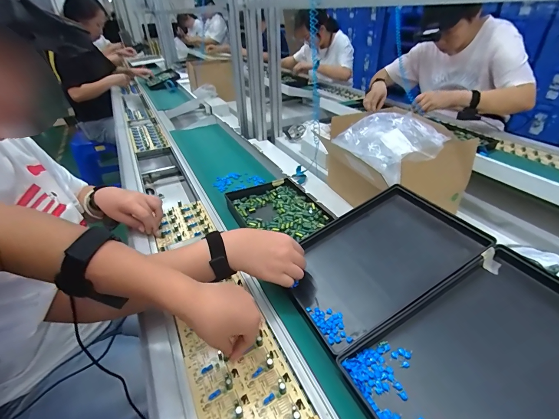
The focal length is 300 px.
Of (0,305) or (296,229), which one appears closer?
(0,305)

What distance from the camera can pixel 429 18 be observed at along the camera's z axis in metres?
1.068

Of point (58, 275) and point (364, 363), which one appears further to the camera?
point (364, 363)

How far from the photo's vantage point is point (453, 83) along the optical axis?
49.67 inches

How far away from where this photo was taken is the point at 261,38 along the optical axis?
3.934 ft

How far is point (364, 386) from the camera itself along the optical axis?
34.2 centimetres

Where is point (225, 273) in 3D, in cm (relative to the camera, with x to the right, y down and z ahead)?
(-8.1, 9.6, 43.8)

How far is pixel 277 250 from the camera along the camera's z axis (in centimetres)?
42.4

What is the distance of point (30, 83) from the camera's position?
1.249ft

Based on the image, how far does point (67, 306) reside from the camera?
1.251 feet

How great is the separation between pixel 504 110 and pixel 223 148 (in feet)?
3.540

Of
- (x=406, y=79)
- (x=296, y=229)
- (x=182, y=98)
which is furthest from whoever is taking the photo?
(x=182, y=98)

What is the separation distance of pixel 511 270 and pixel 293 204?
1.287ft

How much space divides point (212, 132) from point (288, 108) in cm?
71.7

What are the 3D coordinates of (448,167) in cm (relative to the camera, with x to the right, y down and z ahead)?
(40.3, -10.1, 70.1)

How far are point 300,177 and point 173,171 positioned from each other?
1.479 feet

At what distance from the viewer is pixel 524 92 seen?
3.360 ft

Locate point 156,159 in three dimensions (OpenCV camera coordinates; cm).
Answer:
(-51.5, -20.9, 124.0)

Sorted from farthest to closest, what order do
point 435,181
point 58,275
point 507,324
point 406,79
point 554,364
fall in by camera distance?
1. point 406,79
2. point 435,181
3. point 507,324
4. point 554,364
5. point 58,275

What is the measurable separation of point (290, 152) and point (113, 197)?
814 mm

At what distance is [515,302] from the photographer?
381 millimetres

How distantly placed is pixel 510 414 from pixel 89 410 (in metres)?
0.588

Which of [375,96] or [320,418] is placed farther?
[375,96]
